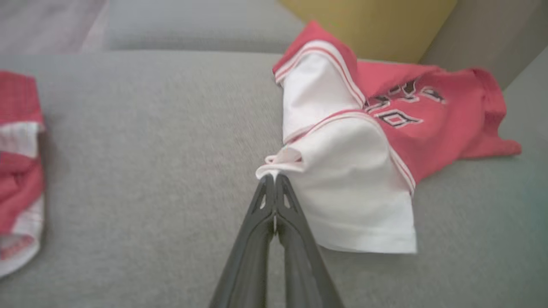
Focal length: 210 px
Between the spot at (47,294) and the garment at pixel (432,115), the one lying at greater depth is the garment at pixel (432,115).
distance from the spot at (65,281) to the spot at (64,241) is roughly 0.02 metres
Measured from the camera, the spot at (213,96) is 0.22 metres away.
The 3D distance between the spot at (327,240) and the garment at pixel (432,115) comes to 0.20 metres.
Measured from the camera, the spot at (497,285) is 0.16 metres away.
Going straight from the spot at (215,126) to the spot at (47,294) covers 0.15 metres.
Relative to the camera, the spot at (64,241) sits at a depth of 0.11 metres.
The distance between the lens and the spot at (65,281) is 0.10 metres.
